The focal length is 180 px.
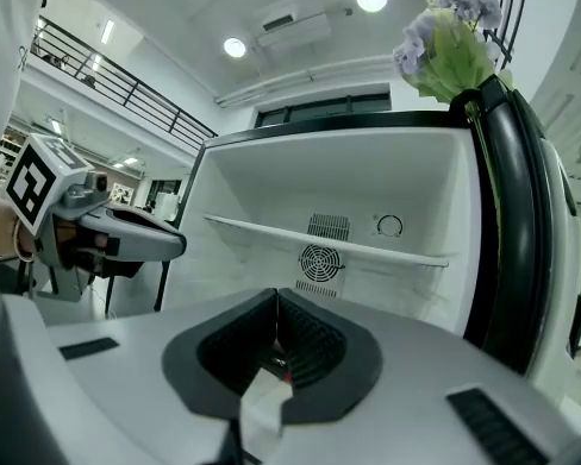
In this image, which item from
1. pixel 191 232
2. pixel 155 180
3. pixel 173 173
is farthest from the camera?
pixel 155 180

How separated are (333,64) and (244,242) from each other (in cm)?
444.2

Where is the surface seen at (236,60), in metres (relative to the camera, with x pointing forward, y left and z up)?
(3.082, 1.309, 4.226)

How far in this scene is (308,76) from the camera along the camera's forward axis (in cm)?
320.2

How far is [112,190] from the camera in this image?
426.2 cm

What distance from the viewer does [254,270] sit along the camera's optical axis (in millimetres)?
443

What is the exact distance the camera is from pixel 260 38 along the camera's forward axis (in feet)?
8.14

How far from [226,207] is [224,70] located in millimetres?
5397

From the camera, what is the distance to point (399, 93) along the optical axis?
2.62 m

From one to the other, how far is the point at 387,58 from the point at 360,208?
14.391 feet

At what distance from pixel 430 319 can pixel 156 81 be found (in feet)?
17.46

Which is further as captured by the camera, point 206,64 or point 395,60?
point 206,64

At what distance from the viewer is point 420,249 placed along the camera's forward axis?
27.1 centimetres

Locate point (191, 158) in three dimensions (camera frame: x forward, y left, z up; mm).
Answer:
(3949, 2563, 1838)

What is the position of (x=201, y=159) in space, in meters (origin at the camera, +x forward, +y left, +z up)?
(0.288, 0.164, 0.130)

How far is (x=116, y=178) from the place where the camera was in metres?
4.28

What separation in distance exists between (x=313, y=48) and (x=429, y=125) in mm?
4718

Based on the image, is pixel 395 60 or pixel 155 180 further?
pixel 155 180

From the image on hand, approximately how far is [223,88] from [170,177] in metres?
3.37

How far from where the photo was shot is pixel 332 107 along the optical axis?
3.55 meters

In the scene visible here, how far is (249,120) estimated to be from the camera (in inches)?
159.80

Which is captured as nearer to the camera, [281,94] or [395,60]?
[395,60]

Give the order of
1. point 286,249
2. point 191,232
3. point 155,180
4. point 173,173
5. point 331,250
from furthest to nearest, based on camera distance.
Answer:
point 155,180, point 173,173, point 286,249, point 331,250, point 191,232
